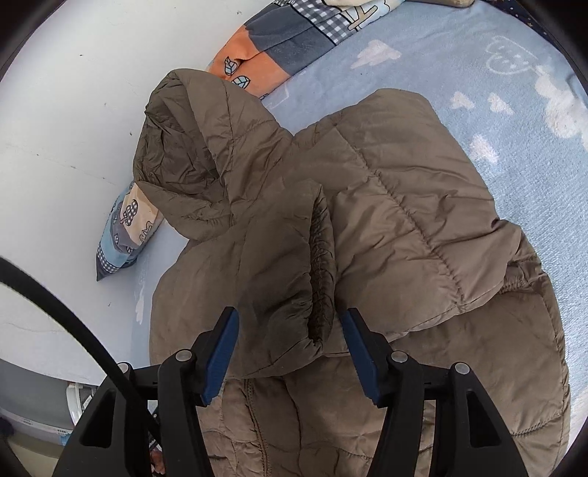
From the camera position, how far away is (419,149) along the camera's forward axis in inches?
4.60

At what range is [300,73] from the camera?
13.88 inches

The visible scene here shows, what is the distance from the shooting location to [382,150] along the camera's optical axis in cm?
13.4

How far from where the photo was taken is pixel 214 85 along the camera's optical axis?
0.214 meters

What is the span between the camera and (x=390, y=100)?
13.4 centimetres

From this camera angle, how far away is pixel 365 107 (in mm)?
146

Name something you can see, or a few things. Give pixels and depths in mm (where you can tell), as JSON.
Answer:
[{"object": "black cable", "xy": [73, 322]}, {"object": "jacket", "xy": [422, 206], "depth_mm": 111}]

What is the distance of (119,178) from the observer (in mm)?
935

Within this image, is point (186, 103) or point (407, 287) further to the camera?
point (186, 103)

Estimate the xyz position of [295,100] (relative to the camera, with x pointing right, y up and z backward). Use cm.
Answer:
(0.9, 26.9, -33.9)

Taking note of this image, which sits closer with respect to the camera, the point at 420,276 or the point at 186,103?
the point at 420,276

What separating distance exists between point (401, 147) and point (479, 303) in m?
0.107

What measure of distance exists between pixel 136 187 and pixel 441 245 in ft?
2.639

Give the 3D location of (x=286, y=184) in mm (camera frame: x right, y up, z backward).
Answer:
(-4, 60, -196)

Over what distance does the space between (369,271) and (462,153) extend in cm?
10.3

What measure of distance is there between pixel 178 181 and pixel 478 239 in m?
0.432

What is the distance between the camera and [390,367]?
6.8cm

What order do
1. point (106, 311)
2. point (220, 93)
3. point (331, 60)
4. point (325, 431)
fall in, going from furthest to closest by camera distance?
point (106, 311) > point (331, 60) > point (220, 93) > point (325, 431)
